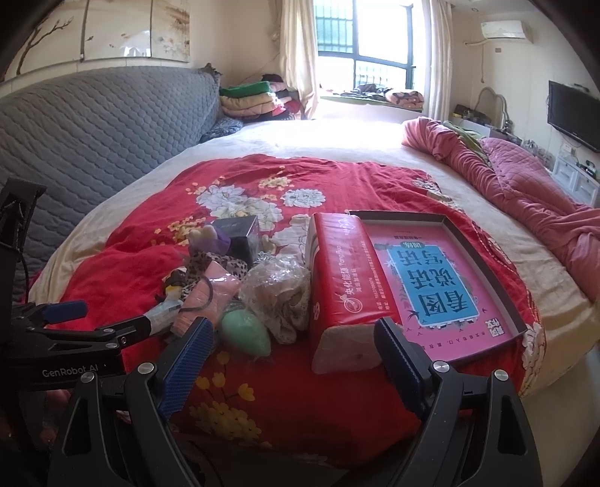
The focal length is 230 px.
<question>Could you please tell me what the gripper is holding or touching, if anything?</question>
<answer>The gripper's jaws are open and do not appear to be holding anything.</answer>
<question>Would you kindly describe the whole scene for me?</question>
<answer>A large bed with a grey quilted headboard fills a bright bedroom, with a red floral cloth spread over it and an assortment of items on top, including a red package, a pink book or box cover with Chinese writing, and a pile of small objects. Pink bedding lies along the right side, and folded textiles are stacked near the window. A wall-mounted screen and an air conditioner can be seen on the right, and black gripper parts are visible in the foreground.</answer>
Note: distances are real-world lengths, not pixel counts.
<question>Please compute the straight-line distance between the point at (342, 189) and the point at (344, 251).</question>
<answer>37.6 centimeters</answer>
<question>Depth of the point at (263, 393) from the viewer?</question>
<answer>20.4 centimeters</answer>
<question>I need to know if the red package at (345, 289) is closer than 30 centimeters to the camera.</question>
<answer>Yes</answer>
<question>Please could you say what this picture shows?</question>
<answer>The picture shows a bedroom seen from behind black robotic grippers, with various items laid out on a red floral cloth on the bed.</answer>
